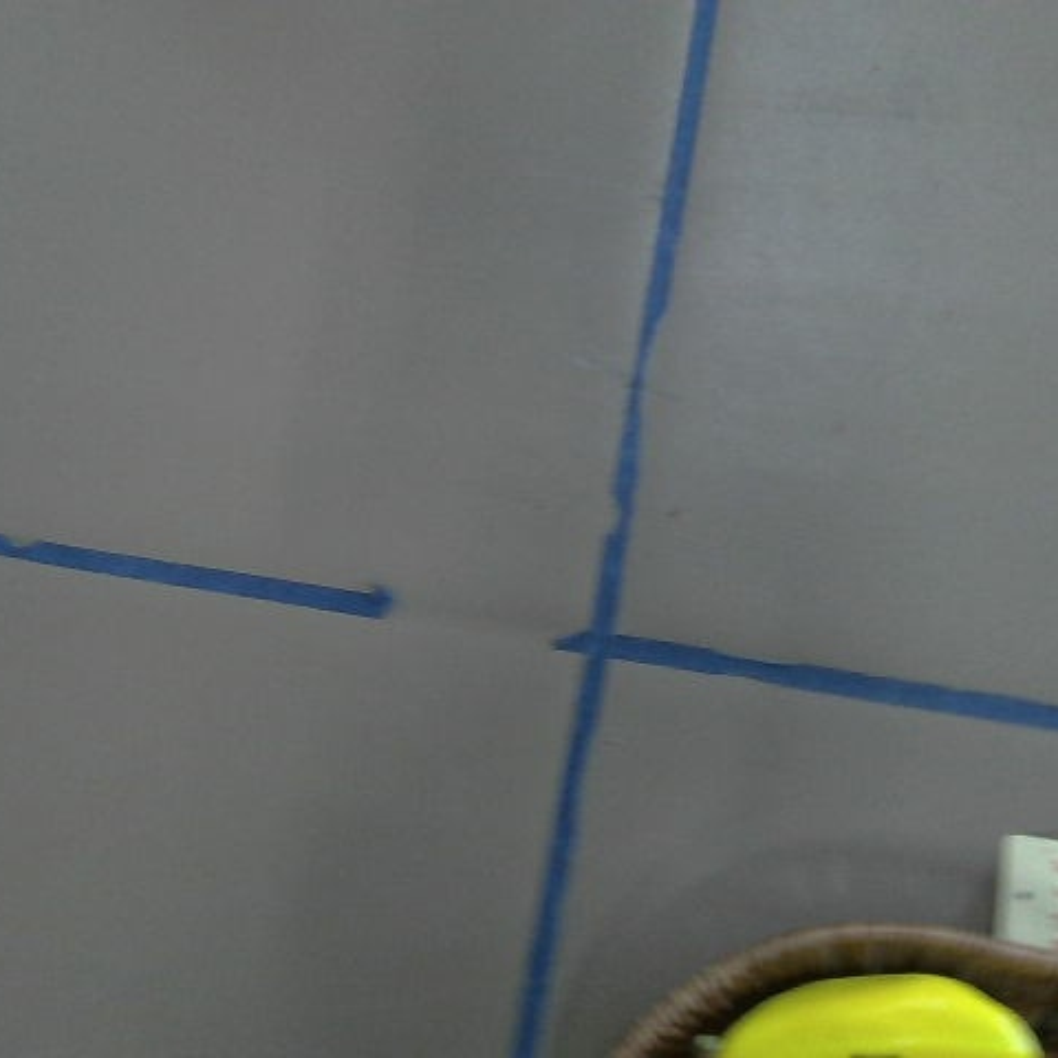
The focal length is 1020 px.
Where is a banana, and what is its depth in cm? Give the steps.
Location: (884, 1015)
Endpoints: (746, 1016), (1017, 1016)
Size in pixels = 1017 − 746 = 271 px
Real size ≈ 8.3 cm
Depth = focal length × real size / size in pixels = 1020 × 8.3 / 271 = 31.2 cm
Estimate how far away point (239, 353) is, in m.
0.467
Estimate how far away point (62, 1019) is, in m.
0.418
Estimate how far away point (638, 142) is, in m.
0.455
